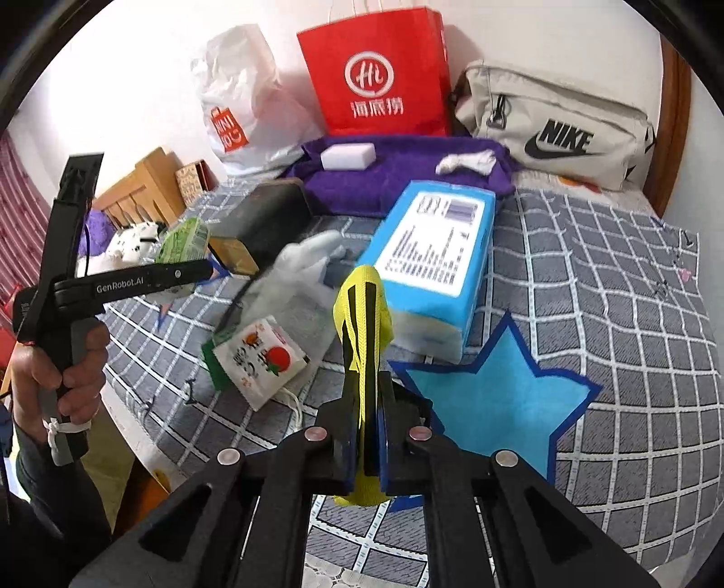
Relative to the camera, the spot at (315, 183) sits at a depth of 41.2cm.
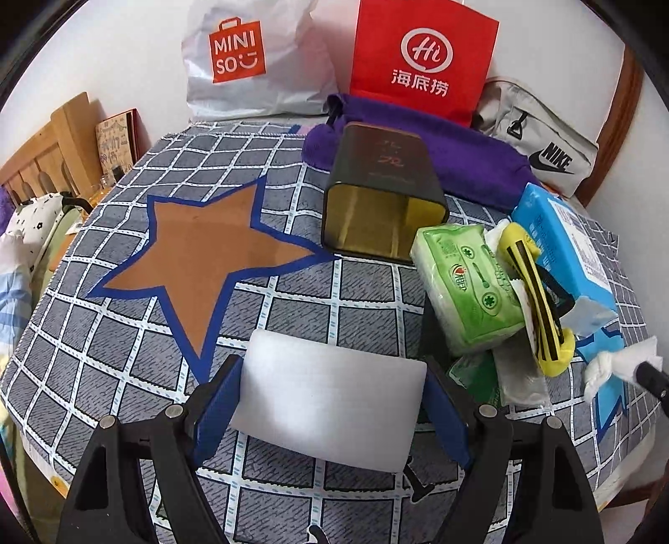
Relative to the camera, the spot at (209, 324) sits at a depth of 14.6cm.
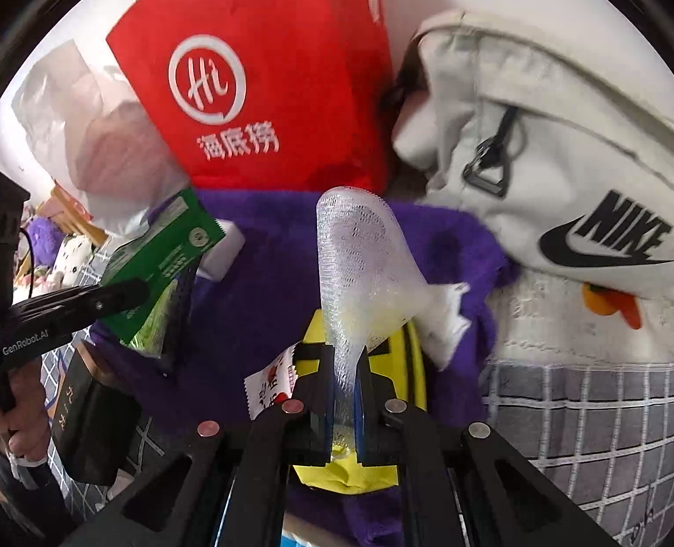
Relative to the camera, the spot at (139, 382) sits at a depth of 17.0cm.
